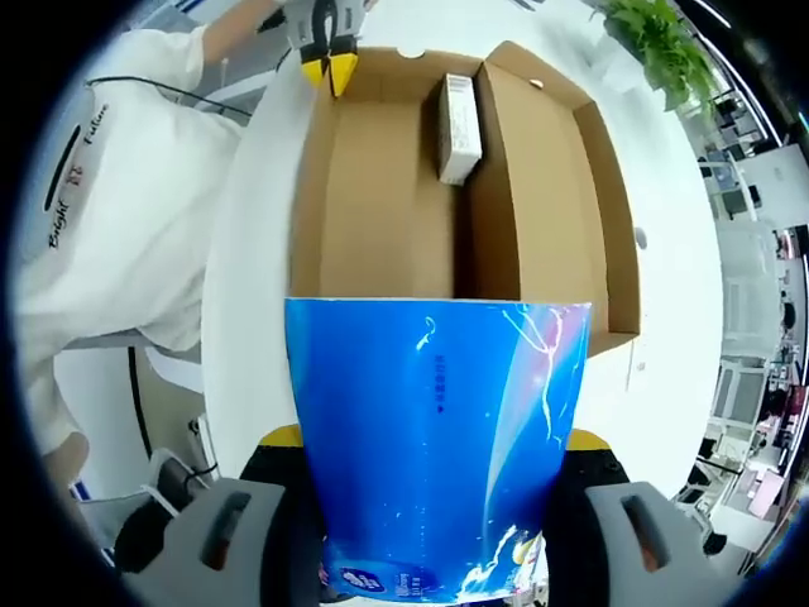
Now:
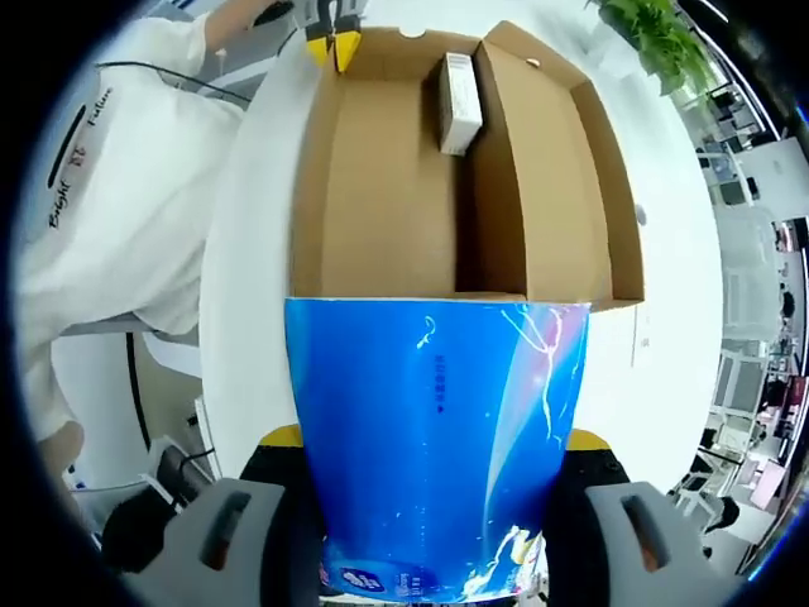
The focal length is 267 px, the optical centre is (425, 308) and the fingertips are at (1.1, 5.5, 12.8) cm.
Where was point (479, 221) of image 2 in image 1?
[476, 253]
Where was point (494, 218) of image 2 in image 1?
[491, 253]
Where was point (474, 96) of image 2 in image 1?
[474, 122]
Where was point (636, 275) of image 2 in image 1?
[633, 306]
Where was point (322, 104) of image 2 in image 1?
[318, 127]
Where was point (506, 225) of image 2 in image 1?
[502, 256]
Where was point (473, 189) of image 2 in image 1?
[471, 220]
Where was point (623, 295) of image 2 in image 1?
[619, 328]
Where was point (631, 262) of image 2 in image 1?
[628, 291]
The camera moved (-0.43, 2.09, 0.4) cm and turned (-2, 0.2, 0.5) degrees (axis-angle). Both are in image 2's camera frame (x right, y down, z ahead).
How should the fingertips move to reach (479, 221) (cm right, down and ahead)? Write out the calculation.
Match in image 1: (476, 253)
Lens distortion: too large to triangulate
Depth by eye ≈ 24.4 cm
Right of the camera ≈ 5.2 cm
Down from the camera ≈ -8.3 cm
Offset = (right, down, depth) - fingertips = (5.2, -8.3, 24.4) - (1.1, 5.5, 12.8) = (4.1, -13.8, 11.6) cm
Between the fingers? no
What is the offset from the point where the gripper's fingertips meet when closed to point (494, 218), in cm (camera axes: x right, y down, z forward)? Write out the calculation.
Match in image 1: (491, 253)
Lens distortion: too large to triangulate
Depth by eye ≈ 21.3 cm
Right of the camera ≈ 5.9 cm
Down from the camera ≈ -7.7 cm
Offset = (right, down, depth) - fingertips = (5.9, -7.7, 21.3) - (1.1, 5.5, 12.8) = (4.8, -13.2, 8.5) cm
Between the fingers? no
